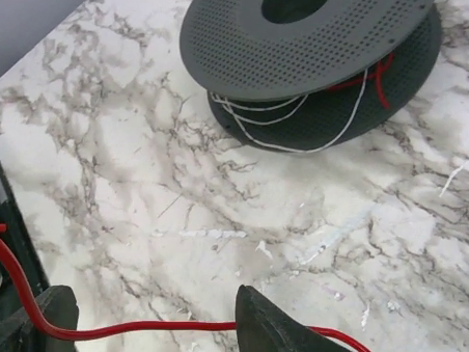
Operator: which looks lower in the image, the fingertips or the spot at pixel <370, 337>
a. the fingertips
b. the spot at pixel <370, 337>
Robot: b
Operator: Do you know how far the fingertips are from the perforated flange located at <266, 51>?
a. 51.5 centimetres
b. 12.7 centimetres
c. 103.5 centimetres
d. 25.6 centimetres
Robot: d
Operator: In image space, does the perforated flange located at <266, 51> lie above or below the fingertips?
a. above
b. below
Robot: a
